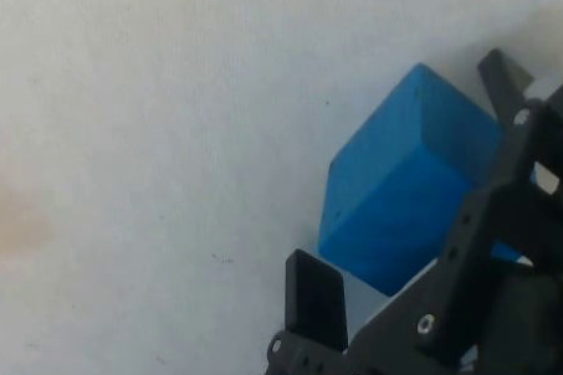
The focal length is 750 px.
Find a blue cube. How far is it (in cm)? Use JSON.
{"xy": [400, 179], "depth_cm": 20.7}
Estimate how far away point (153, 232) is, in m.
0.294
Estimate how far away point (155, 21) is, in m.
0.237
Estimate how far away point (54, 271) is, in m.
0.314
